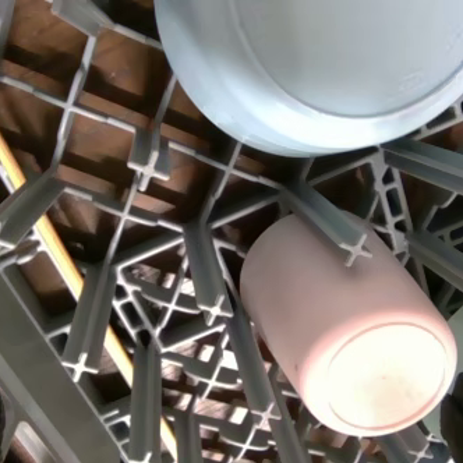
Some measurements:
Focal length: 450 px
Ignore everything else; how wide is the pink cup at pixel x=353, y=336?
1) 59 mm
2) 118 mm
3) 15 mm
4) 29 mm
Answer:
1
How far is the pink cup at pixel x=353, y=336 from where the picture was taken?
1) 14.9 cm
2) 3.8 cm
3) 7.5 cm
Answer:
1
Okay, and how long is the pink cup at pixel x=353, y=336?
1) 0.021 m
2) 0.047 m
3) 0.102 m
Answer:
3
